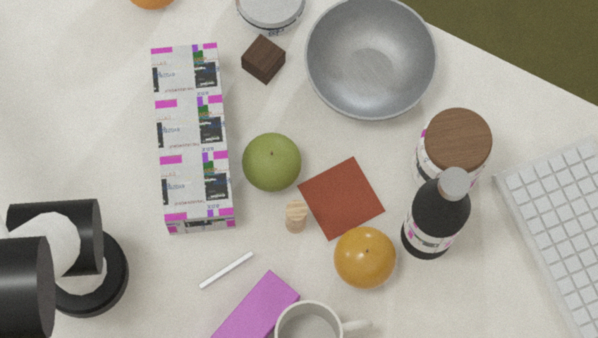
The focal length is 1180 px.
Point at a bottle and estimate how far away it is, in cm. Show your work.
Pixel: (437, 215)
Edges: (413, 200), (463, 225)
Size in pixels = √((463 - 413)² + (225 - 200)²) = 56 px
Actual size ≈ 5.7 cm
Distance = focal length × actual size / size in pixels = 1180 × 5.7 / 56 = 120.1 cm
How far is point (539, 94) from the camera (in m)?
1.419
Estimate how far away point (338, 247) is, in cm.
131.2
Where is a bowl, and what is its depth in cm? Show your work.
Pixel: (370, 58)
Edges: (304, 60), (437, 60)
Size in pixels = 437 - 304 = 133 px
Actual size ≈ 15.4 cm
Distance = focal length × actual size / size in pixels = 1180 × 15.4 / 133 = 136.6 cm
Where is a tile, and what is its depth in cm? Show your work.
Pixel: (340, 198)
Edges: (312, 213), (369, 183)
Size in pixels = √((369 - 312)² + (213 - 183)²) = 64 px
Actual size ≈ 7.5 cm
Distance = focal length × actual size / size in pixels = 1180 × 7.5 / 64 = 138.3 cm
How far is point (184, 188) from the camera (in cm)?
130.6
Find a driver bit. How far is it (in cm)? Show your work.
Pixel: (226, 270)
Edges: (199, 287), (252, 252)
Size in pixels = √((252 - 199)² + (287 - 252)²) = 64 px
Actual size ≈ 7.2 cm
Distance = focal length × actual size / size in pixels = 1180 × 7.2 / 64 = 132.8 cm
